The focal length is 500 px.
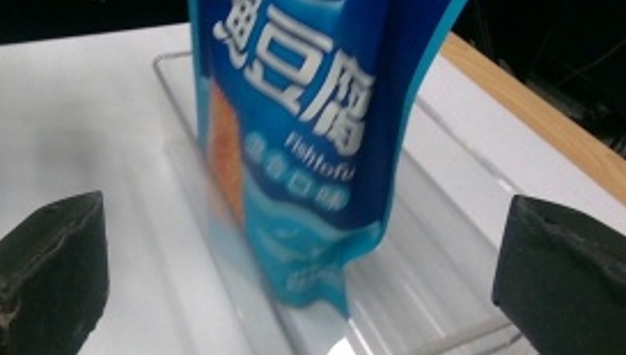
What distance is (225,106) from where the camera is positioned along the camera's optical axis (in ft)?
0.849

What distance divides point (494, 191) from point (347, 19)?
0.249m

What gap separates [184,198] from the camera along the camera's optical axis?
35.4 cm

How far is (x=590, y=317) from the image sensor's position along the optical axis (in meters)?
0.077

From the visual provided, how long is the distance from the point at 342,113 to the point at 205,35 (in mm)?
118

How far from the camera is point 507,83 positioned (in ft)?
1.862

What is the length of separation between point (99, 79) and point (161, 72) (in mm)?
147

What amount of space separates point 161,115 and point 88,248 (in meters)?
0.360

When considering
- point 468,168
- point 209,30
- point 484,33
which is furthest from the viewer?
point 484,33

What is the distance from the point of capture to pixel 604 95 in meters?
1.577

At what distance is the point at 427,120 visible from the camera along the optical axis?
1.514 feet

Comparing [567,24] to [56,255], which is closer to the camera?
[56,255]

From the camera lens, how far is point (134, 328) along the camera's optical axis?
274 millimetres

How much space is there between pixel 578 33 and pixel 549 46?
0.102 metres

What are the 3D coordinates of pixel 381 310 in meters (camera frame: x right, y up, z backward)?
(0.041, -0.081, -0.307)

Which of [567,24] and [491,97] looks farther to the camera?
[567,24]

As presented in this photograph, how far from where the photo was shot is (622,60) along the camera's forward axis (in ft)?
4.926

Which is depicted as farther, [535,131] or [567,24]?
[567,24]

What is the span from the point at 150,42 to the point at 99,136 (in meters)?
0.157

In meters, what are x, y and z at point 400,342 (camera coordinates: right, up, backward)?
(0.050, -0.096, -0.293)

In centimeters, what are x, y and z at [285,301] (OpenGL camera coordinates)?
(-1.7, -7.3, -29.1)

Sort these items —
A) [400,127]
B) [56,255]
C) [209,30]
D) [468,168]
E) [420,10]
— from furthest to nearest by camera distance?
1. [468,168]
2. [209,30]
3. [400,127]
4. [420,10]
5. [56,255]

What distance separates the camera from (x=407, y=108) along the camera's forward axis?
0.183 metres
